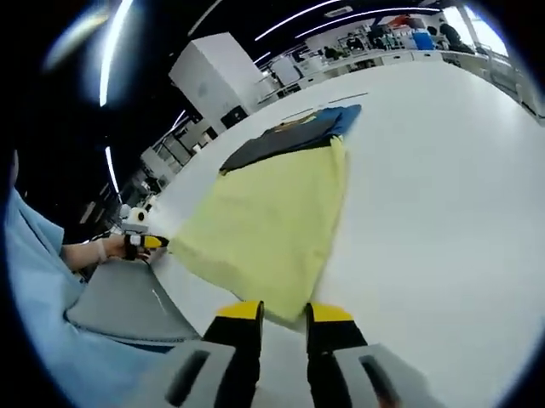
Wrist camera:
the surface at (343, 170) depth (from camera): 19.8 cm
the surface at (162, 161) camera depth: 474.5 cm
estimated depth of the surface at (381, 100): 28.5 cm
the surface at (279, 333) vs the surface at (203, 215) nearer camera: the surface at (279, 333)
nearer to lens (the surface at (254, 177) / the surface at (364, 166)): the surface at (364, 166)
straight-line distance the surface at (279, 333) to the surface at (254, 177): 26.6 cm
